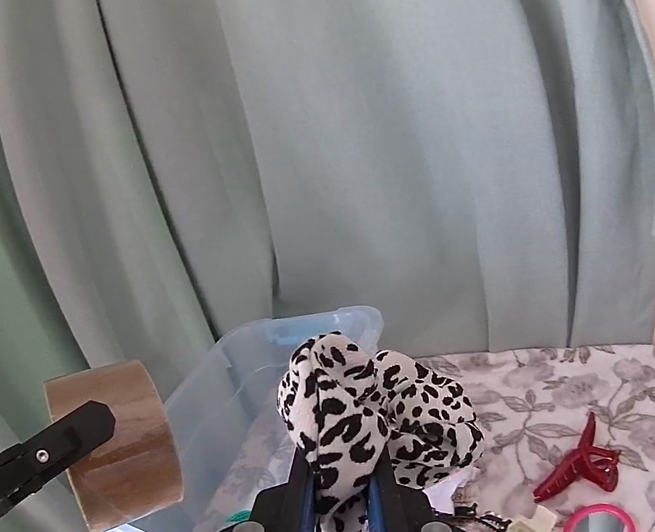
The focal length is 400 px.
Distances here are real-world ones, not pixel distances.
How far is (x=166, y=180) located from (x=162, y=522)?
1.316 feet

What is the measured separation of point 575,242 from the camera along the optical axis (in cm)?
39.7

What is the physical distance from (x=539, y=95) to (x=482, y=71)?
57 millimetres

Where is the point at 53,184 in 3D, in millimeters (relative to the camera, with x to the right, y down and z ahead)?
(-297, -106, 362)

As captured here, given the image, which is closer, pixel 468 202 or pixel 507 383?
pixel 468 202

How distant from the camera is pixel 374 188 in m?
0.43

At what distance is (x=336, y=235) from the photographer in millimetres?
476

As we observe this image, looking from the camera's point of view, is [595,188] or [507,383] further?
[507,383]

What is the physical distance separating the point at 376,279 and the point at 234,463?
309 millimetres

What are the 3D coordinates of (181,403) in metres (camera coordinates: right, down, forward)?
(-0.157, 0.140, 0.387)

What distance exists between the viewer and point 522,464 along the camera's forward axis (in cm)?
33.6

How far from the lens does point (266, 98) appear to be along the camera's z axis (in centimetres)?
40.9

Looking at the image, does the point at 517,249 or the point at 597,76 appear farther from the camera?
the point at 517,249

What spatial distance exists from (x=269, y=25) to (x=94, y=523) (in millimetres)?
446

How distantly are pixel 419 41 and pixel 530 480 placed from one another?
1.453ft

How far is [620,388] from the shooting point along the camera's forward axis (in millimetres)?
370

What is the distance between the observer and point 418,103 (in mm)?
377

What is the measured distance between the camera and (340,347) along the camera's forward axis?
4.81 inches

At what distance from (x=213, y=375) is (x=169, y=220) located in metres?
0.21

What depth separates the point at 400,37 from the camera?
1.151 ft

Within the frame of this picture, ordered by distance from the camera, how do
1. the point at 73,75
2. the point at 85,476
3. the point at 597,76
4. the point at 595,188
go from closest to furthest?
the point at 85,476 → the point at 597,76 → the point at 595,188 → the point at 73,75

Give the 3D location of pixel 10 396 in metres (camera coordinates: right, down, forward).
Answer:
(-0.385, 0.131, 0.354)

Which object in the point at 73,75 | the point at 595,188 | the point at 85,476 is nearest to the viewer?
the point at 85,476
